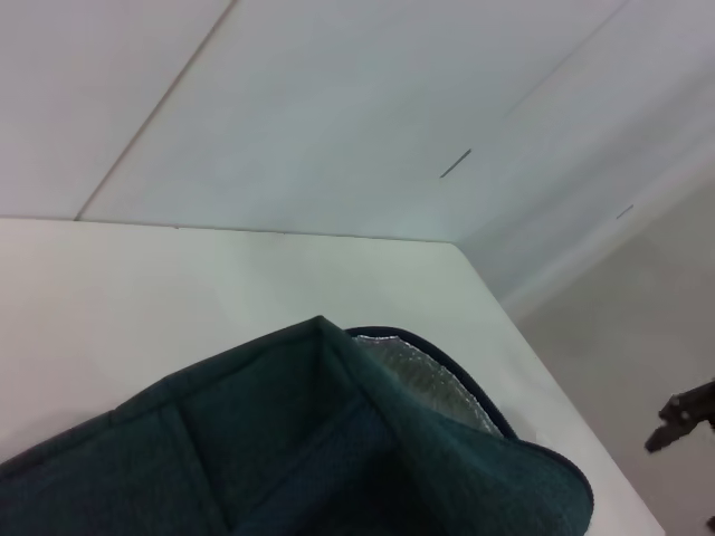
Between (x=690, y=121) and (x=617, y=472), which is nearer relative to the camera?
(x=617, y=472)

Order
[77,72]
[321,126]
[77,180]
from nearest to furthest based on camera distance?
[77,72]
[77,180]
[321,126]

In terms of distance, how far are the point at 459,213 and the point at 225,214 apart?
0.380m

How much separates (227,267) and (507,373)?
0.394 m

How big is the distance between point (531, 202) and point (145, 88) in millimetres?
687

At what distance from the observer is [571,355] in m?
1.616

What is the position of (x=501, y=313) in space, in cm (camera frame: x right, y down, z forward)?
(19.8, 5.6, 89.5)

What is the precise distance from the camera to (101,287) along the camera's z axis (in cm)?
44.2

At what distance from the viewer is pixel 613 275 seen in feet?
5.171

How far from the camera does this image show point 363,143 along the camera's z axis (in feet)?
1.878

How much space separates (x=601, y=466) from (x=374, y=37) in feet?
1.992

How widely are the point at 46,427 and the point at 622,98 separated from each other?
71.4 cm

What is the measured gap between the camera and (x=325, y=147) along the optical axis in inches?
21.52

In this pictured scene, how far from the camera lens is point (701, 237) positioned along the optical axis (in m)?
1.480

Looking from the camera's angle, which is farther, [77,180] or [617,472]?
[617,472]

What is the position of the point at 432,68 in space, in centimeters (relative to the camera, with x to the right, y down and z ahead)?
(6.4, -15.7, 52.9)

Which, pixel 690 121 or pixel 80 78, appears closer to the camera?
pixel 80 78

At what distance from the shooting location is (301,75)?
17.75 inches

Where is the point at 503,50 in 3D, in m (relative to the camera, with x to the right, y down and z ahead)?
(0.125, -0.181, 0.562)

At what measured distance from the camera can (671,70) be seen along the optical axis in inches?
31.88

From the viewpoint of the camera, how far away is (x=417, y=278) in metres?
0.782

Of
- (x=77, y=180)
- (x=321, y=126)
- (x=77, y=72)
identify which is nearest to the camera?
(x=77, y=72)

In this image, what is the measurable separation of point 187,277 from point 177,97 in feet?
0.483
